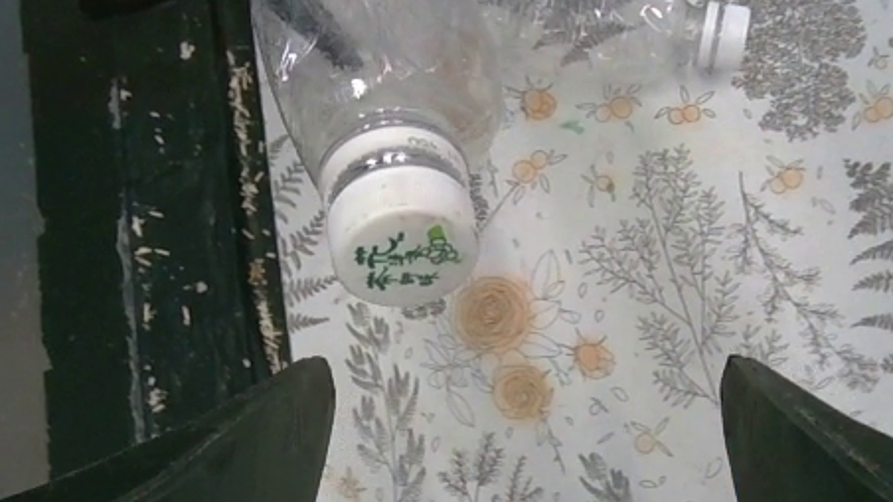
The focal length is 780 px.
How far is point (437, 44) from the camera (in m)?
0.180
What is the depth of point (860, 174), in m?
0.381
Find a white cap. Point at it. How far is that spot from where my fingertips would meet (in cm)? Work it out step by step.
Where the fingertips would meet: at (526, 375), depth ≈ 14.9 cm
White cap: at (724, 34), depth ≈ 36.1 cm
Ahead = object depth − fingertip depth = 36.1 − 14.9 = 21.2 cm
Right of the fingertips ≈ 9.0 cm
Down from the fingertips ≈ -13.2 cm
Distance = √(ahead² + right² + down²) = √(21.2² + 9.0² + (-13.2)²) = 26.5 cm
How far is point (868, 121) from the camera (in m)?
0.387
